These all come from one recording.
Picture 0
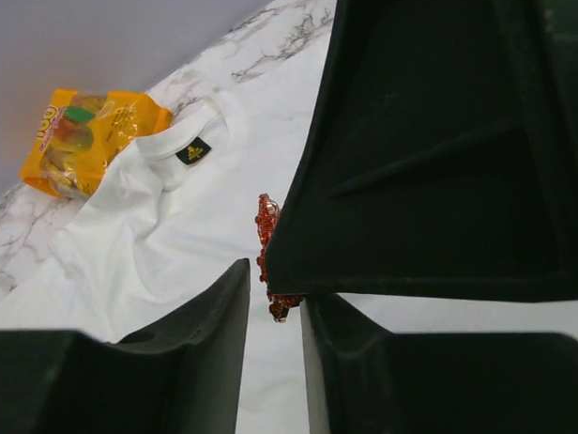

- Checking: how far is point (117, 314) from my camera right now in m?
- about 0.394 m
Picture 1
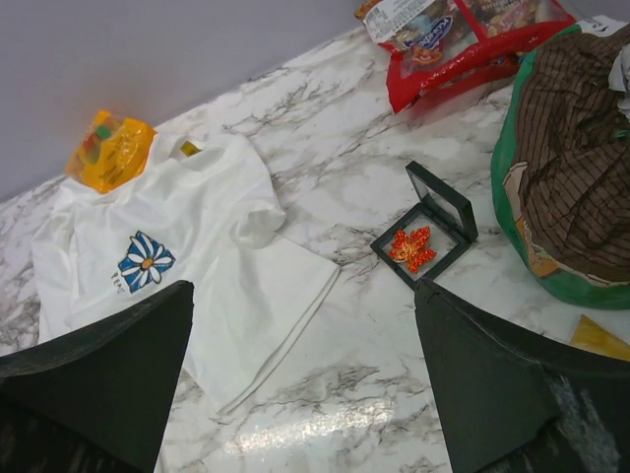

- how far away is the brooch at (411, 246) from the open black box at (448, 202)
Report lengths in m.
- about 0.069 m
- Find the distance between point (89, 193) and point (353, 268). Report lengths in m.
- about 0.425 m
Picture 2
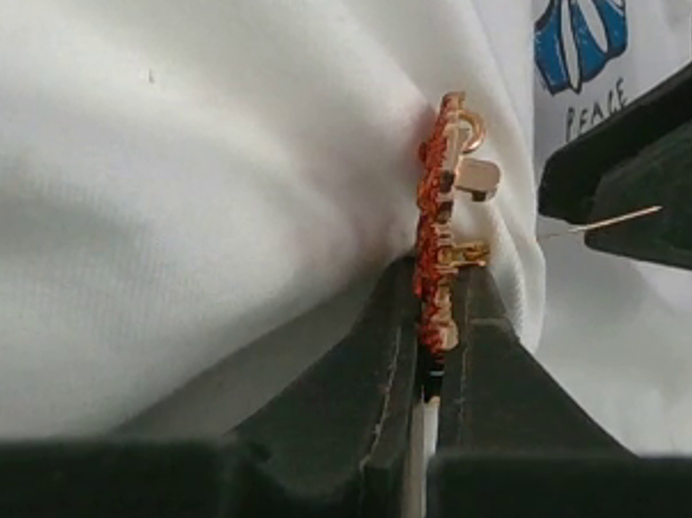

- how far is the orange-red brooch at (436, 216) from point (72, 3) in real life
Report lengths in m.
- about 0.055 m
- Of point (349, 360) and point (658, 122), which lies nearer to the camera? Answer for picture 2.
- point (349, 360)
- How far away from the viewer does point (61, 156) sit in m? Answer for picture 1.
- about 0.727 m
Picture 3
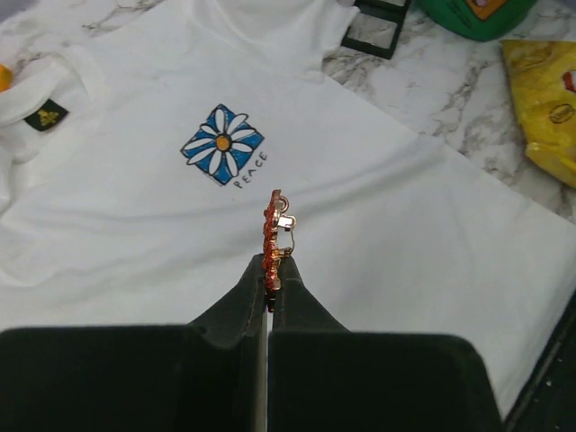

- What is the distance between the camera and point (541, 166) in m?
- about 0.373 m
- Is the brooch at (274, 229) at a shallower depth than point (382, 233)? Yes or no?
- yes
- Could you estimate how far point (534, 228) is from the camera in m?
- about 0.375 m
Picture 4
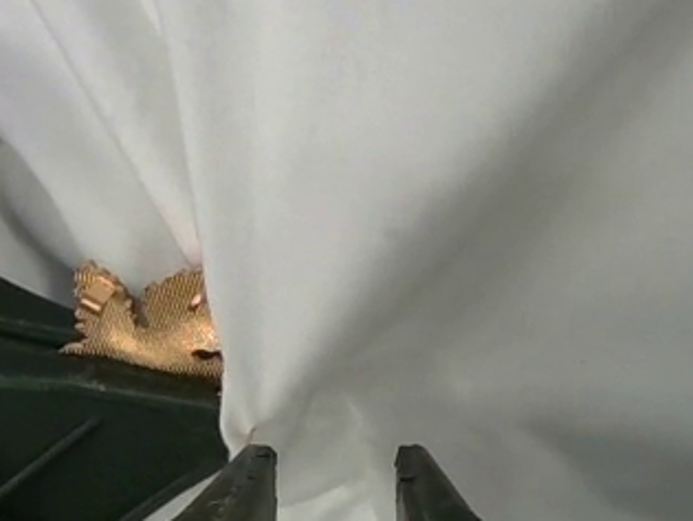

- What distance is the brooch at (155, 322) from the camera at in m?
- about 0.178 m
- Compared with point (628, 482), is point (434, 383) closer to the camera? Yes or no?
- no
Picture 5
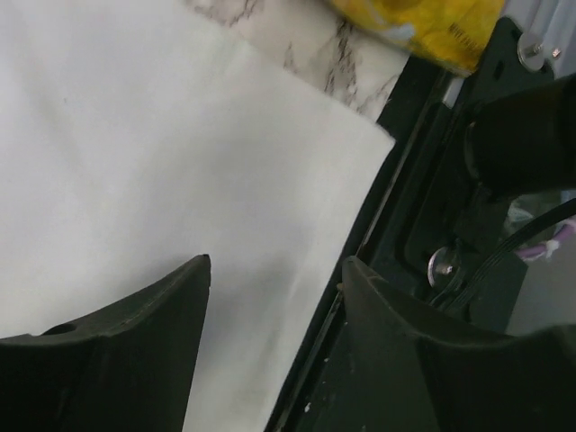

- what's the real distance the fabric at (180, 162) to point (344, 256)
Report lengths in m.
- about 0.102 m
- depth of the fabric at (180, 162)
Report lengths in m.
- about 0.158 m
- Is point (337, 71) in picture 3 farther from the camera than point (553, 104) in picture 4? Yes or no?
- yes
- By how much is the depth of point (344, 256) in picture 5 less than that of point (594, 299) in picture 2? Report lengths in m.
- 0.058 m
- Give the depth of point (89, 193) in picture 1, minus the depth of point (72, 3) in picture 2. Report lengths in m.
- 0.463 m
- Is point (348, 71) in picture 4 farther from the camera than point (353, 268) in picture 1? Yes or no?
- no
